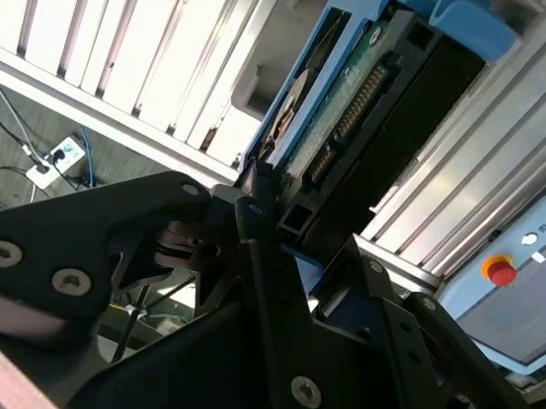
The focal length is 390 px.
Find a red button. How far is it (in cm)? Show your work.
Position in the image: (502, 273)
Edges: (491, 263), (510, 282)
Size in pixels = √((510 - 491)² + (282 - 263)²) = 27 px
Actual size ≈ 3.0 cm
Distance = focal length · actual size / size in pixels = 390 · 3.0 / 27 = 43.3 cm
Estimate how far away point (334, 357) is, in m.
0.084
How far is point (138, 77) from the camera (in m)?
0.398
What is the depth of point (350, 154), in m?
0.112
